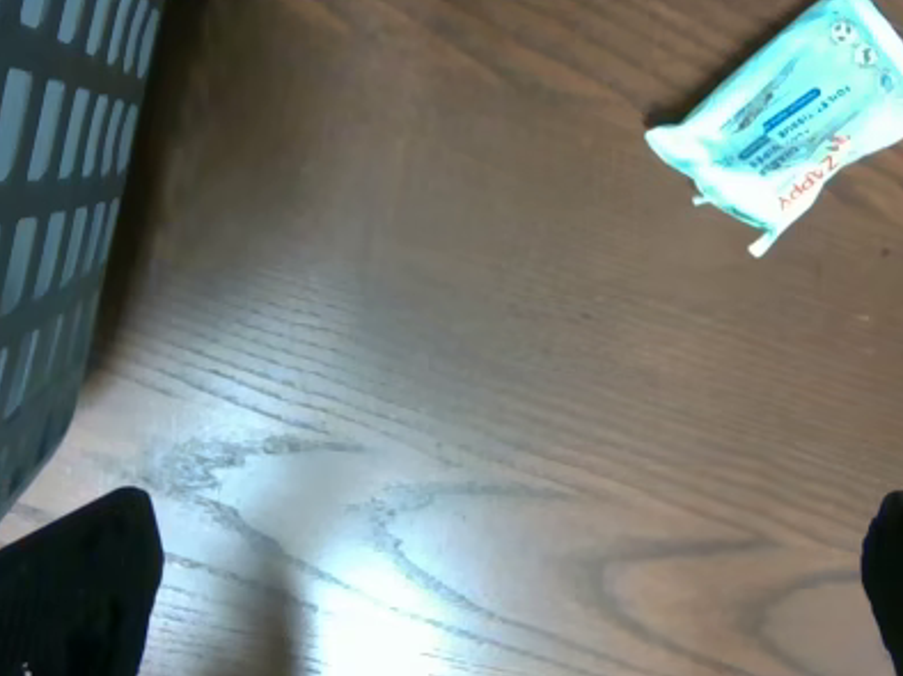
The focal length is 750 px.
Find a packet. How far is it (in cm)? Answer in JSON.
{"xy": [830, 95], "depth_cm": 33.8}
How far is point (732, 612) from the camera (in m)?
0.397
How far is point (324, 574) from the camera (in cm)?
35.9
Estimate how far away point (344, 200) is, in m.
0.339
